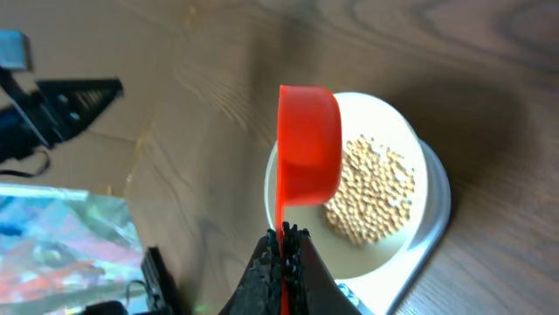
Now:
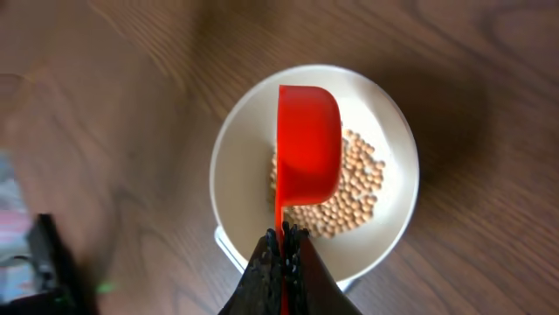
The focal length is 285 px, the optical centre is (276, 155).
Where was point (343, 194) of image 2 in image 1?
[380, 202]
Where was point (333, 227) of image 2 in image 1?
[375, 232]
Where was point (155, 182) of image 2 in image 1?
[231, 212]
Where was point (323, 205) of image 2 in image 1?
[363, 212]
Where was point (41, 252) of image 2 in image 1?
[151, 278]
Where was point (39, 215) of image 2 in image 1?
[149, 248]
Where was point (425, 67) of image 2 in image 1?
[450, 76]
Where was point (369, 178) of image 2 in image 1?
[402, 184]
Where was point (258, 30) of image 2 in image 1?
[300, 72]
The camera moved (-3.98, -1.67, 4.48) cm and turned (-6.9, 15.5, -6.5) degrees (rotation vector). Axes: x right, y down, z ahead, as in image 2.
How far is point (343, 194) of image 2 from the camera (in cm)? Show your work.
Match in image 1: (380, 202)
Lens distortion: small
Corrected for the turn = (380, 202) rotated by (6.9, -15.5, 6.5) degrees = (294, 172)
Shift in x = 294 − 343 = -49 px
Pixels from centre = 294 − 276 = 18 px
Depth = (focal length × move right − pixels from centre × move ahead) ÷ shift = (285 × (-3.98) − 18 × 4.48) ÷ (-49) = (-1134.3 − 80.64) ÷ (-49) = -1214.94 ÷ (-49) = 24.8 cm
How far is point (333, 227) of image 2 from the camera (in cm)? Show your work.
Match in image 1: (375, 232)
Lens distortion: small
Corrected for the turn = (375, 232) rotated by (6.9, -15.5, 6.5) degrees = (286, 199)
Shift in x = 286 − 333 = -47 px
Pixels from centre = 286 − 276 = 10 px
Depth = (focal length × move right − pixels from centre × move ahead) ÷ shift = (285 × (-3.98) − 10 × 4.48) ÷ (-47) = (-1134.3 − 44.8) ÷ (-47) = -1179.1 ÷ (-47) = 25.1 cm
